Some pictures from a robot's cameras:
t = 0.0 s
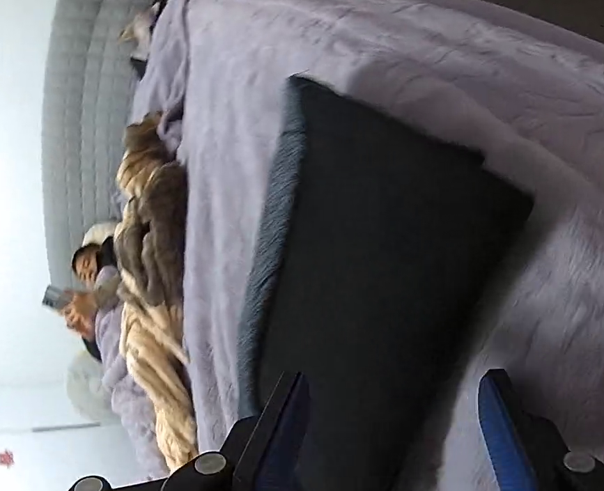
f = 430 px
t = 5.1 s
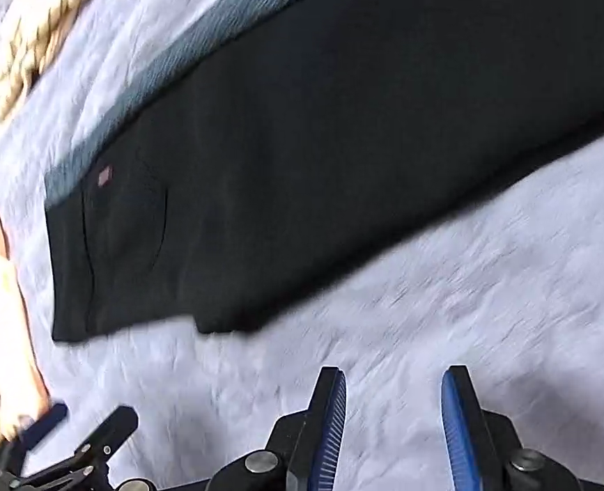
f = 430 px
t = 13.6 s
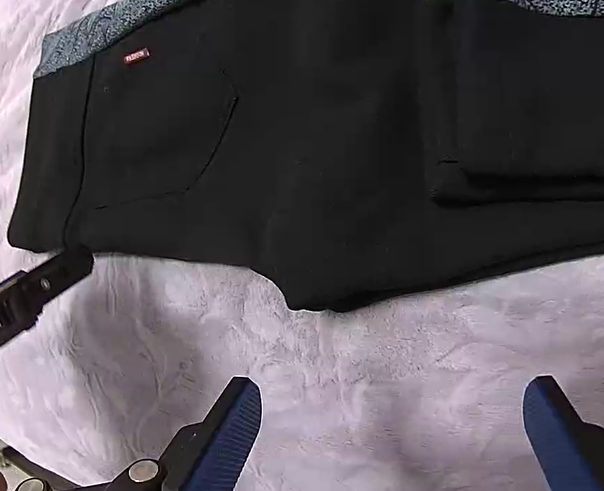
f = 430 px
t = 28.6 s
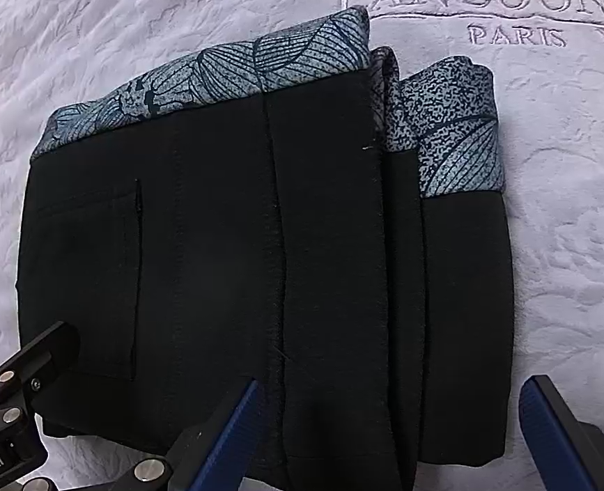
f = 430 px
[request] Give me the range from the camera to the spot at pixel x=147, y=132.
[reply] around 0.2 m
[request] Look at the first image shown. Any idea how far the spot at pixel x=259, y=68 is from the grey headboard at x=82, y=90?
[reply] around 1.2 m
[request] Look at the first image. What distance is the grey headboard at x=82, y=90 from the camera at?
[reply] around 1.3 m
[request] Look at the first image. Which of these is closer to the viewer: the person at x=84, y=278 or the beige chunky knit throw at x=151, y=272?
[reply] the beige chunky knit throw
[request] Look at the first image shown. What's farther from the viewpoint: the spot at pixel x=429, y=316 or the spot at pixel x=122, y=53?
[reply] the spot at pixel x=122, y=53
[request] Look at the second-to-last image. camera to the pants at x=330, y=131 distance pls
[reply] around 0.2 m
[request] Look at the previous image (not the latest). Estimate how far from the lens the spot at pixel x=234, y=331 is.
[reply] around 0.2 m
